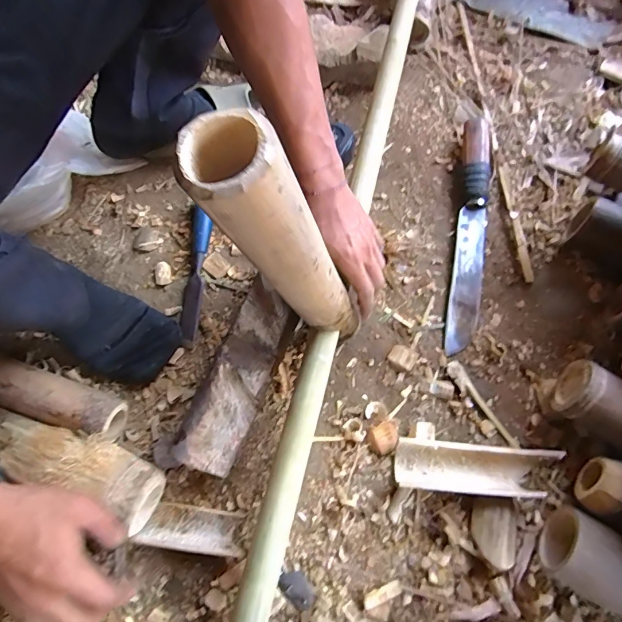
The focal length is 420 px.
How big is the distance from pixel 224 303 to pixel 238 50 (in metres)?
0.292

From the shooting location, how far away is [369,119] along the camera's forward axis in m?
0.531

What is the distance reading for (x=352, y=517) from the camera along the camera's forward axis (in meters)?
0.469

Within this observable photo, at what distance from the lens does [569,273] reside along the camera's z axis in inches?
21.62

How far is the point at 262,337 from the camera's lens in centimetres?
48.5

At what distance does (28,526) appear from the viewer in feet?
1.054

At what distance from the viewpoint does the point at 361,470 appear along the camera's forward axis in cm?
48.7

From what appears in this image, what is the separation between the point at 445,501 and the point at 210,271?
40.5 cm

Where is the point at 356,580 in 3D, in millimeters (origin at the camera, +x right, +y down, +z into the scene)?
(49, 291, 454)

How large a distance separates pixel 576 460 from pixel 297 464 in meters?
0.322

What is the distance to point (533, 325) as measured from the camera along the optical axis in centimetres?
54.0

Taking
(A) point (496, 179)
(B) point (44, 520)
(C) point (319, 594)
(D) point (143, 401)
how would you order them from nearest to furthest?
(B) point (44, 520)
(C) point (319, 594)
(D) point (143, 401)
(A) point (496, 179)

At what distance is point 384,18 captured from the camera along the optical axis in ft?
2.374

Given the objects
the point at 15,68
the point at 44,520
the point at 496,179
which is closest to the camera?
the point at 44,520

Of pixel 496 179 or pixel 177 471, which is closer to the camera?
pixel 177 471

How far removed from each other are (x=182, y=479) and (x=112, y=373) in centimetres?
15.5

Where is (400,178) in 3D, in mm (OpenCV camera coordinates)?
(132, -196, 621)

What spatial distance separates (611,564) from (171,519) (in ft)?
1.448

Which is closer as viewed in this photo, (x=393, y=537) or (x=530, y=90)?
(x=393, y=537)

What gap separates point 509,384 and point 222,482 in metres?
0.366

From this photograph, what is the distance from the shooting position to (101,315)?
1.684 ft

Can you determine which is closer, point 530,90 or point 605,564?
point 605,564

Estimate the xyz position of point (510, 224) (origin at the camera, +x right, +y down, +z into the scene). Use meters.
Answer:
(0.279, -0.121, 0.587)
